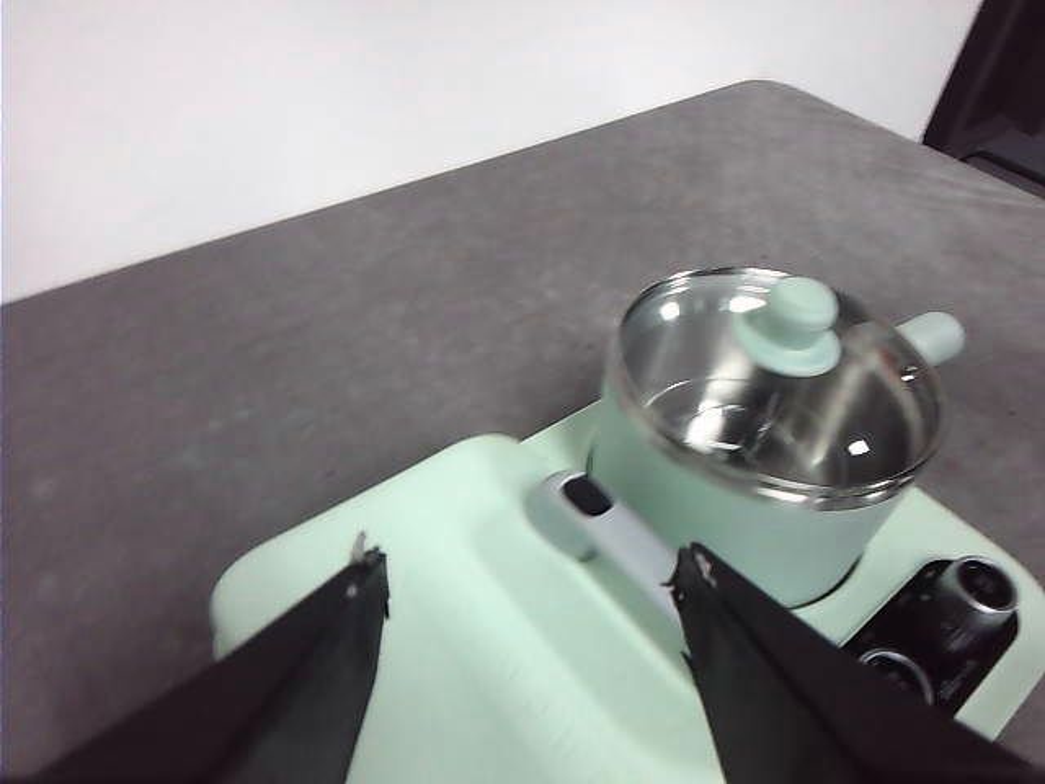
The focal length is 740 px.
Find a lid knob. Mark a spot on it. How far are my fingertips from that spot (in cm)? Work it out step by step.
Where the fingertips would meet: at (540, 571), depth ≈ 12.3 cm
Lid knob: at (786, 335), depth ≈ 33.6 cm
Forward = object depth − fingertip depth = 33.6 − 12.3 = 21.3 cm
Right of the fingertips ≈ 11.3 cm
Down from the fingertips ≈ -5.6 cm
Distance = √(forward² + right² + down²) = √(21.3² + 11.3² + (-5.6)²) = 24.8 cm
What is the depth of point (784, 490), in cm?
29.8
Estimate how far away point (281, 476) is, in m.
0.468
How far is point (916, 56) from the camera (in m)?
1.264
